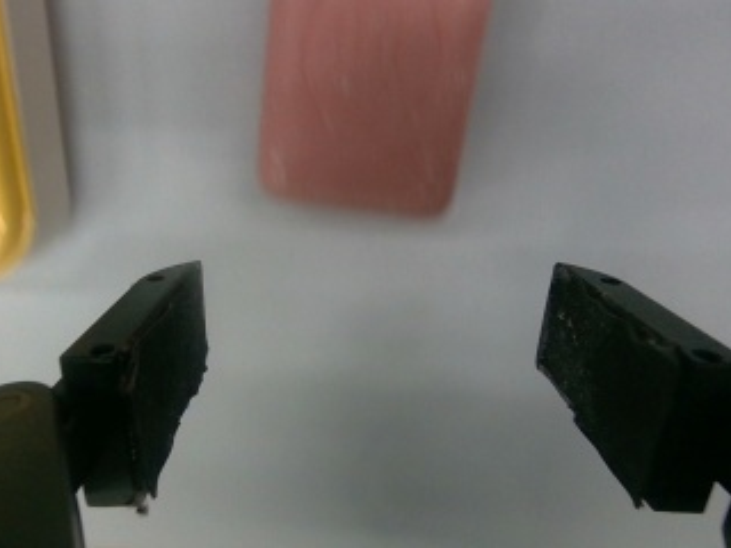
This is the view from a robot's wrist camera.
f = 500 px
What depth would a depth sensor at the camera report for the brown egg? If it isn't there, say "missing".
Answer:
missing
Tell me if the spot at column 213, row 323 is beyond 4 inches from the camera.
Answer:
Yes
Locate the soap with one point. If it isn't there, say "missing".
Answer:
column 368, row 103
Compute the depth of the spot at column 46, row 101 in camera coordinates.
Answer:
Roughly 5.0 inches.
